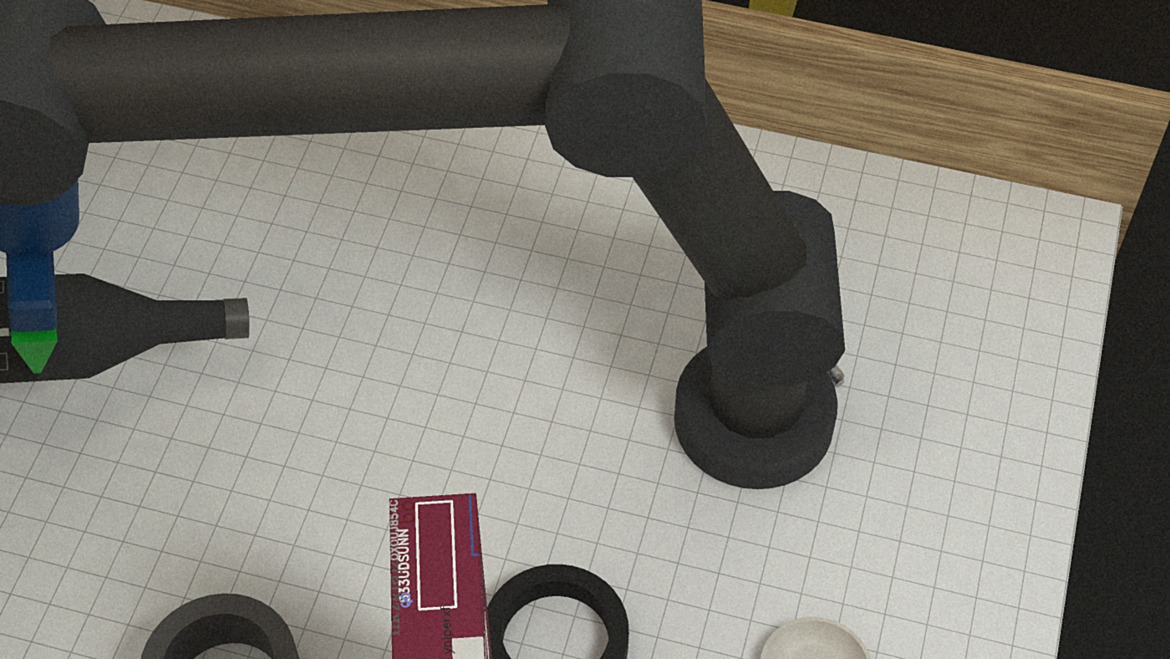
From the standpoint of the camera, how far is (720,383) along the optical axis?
4.514 ft

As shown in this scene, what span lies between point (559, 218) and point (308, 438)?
0.939 ft

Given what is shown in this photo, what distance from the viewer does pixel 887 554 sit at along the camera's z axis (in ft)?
4.560

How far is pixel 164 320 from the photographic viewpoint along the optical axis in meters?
1.361

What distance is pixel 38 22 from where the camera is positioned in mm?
1127

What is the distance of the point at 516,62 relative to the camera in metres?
1.090

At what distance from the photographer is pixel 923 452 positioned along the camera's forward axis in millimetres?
1439

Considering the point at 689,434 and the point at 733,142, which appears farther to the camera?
the point at 689,434

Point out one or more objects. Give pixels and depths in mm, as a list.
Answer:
- bottle [115,327]: 1339 mm

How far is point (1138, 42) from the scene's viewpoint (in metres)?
2.603

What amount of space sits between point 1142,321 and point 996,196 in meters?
0.838

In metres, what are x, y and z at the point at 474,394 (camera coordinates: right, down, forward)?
(-0.086, 0.050, 1.469)

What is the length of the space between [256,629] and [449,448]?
214 millimetres

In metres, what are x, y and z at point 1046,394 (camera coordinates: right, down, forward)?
(0.360, 0.050, 1.469)

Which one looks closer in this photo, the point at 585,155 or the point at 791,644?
the point at 585,155

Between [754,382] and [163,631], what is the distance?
44.4cm

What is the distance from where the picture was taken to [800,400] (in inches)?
54.69

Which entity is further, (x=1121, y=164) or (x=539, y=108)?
(x=1121, y=164)
